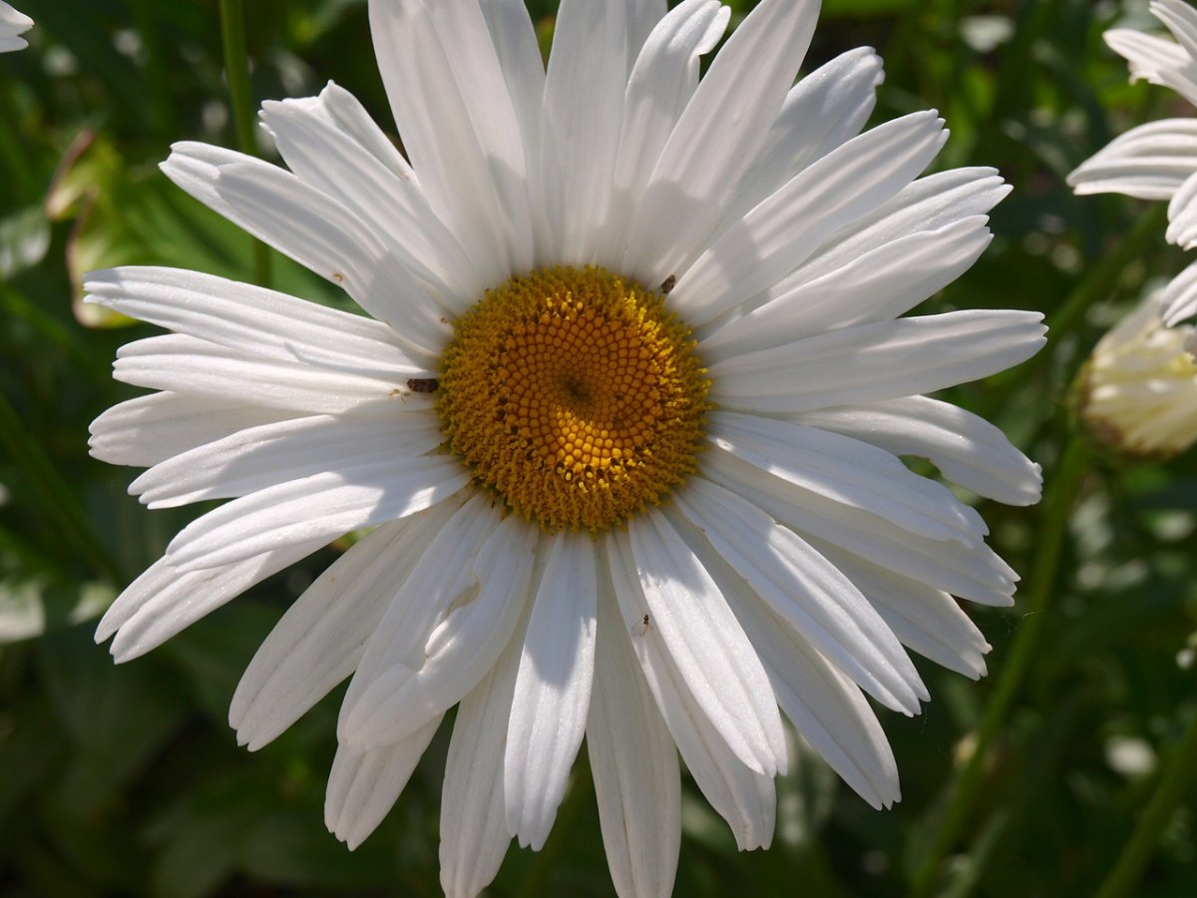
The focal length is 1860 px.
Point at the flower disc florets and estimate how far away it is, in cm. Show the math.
Location: (574, 396)
Endpoints: (456, 329), (693, 466)
Size in the image = sqrt((693 - 456)^2 + (466 - 329)^2) = 274 px
Actual size: about 2.7 cm
Distance = focal length * actual size / size in the image = 1860 * 2.7 / 274 = 18.3 cm
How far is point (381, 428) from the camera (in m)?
0.175
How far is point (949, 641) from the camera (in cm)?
17.2
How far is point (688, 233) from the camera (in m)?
0.178
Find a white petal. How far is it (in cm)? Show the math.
Location: (878, 361)
Endpoints: (712, 390), (1042, 330)
Size in the image = sqrt((1042 - 712)^2 + (390 - 330)^2) = 335 px
Actual size: about 3.1 cm
Distance = focal length * actual size / size in the image = 1860 * 3.1 / 335 = 17.2 cm
